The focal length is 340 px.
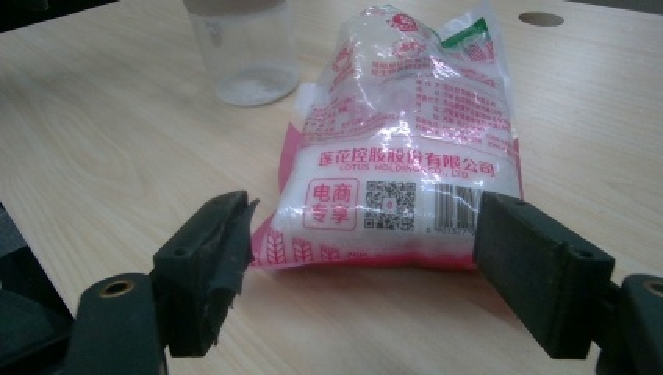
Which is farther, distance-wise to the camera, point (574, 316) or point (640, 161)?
point (640, 161)

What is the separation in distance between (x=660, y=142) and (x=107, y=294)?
32.7 cm

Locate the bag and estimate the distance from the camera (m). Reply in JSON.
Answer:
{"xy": [399, 149], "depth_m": 0.160}

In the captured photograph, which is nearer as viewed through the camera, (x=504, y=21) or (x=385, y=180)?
(x=385, y=180)

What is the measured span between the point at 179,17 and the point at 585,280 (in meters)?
0.564

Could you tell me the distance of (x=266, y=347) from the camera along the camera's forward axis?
153mm

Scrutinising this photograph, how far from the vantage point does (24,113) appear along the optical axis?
32.0cm

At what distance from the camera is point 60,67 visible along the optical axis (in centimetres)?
39.2

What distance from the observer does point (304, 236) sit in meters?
0.156

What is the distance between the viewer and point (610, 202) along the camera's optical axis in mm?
203

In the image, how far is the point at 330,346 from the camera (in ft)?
0.499

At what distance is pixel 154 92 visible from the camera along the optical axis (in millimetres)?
332

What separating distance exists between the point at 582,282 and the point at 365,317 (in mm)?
110

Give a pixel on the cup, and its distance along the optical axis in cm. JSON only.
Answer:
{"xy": [244, 47], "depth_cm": 25.8}

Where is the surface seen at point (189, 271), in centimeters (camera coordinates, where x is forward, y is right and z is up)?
(6.5, -2.7, -1.6)

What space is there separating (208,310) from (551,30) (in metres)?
0.462

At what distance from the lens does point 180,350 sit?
0.070m

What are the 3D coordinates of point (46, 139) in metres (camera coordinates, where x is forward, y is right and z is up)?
(0.285, -0.240, 0.040)

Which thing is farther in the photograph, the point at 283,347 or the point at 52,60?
the point at 52,60
